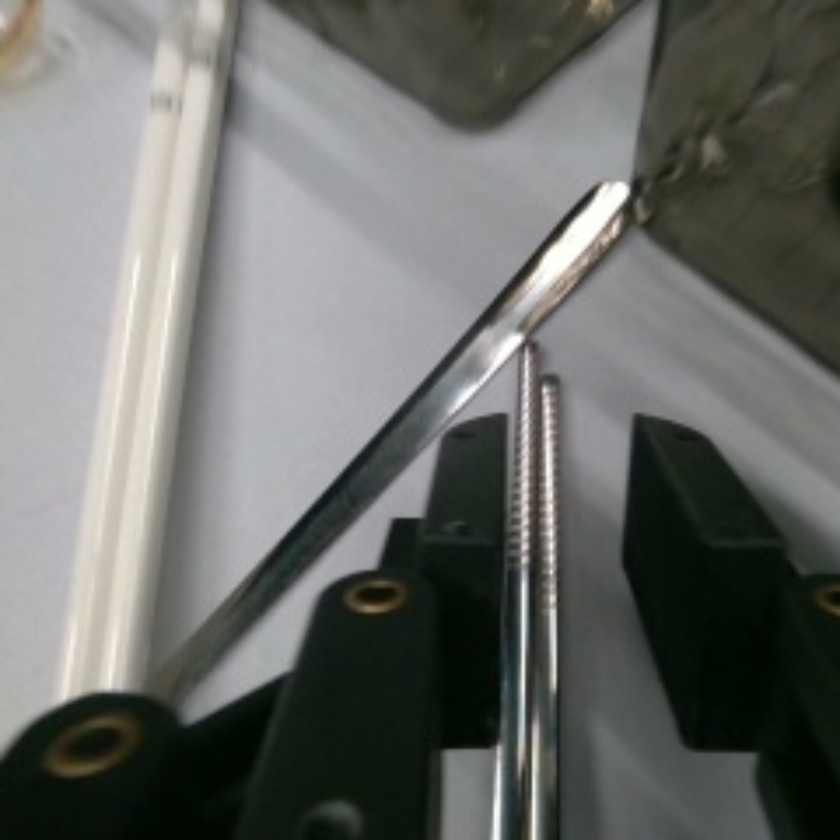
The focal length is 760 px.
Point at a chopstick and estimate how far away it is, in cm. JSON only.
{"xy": [120, 540], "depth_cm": 12.3}
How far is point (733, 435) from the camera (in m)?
0.124
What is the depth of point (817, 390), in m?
0.126
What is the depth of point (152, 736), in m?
0.055
